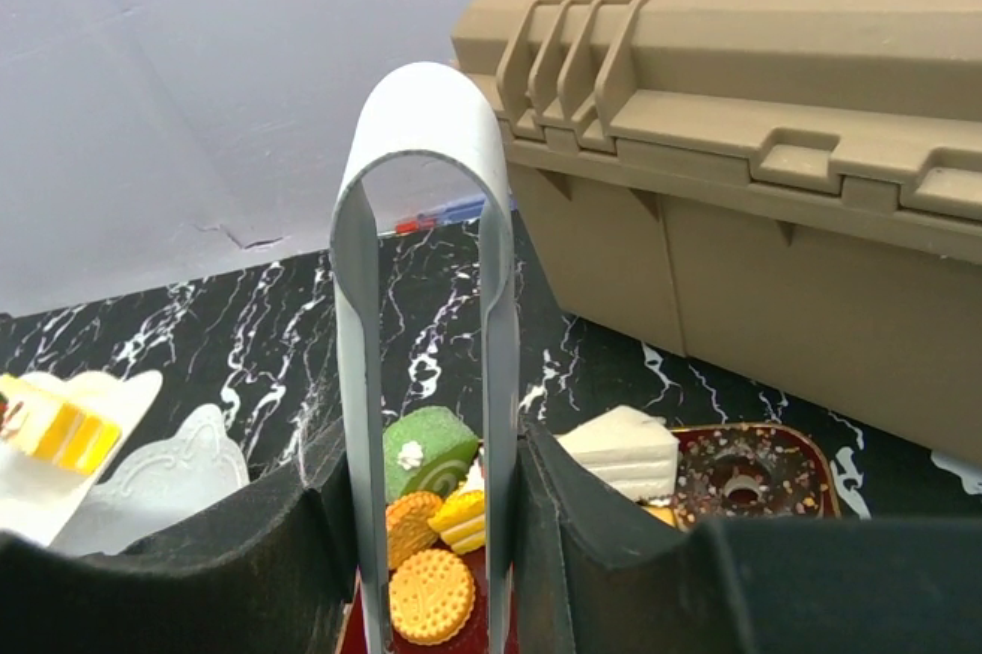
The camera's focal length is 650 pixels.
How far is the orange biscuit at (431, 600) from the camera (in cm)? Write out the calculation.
True span ≈ 4.7 cm
Edge pixels: (431, 550), (431, 644)
Span in pixels = 644 - 550 = 94 px
Distance from the camera = focal length × true span / span in pixels = 650 × 4.7 / 94 = 32.5 cm
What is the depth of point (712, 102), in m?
0.242
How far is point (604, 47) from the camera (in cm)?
26.1
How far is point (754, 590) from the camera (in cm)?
3.3
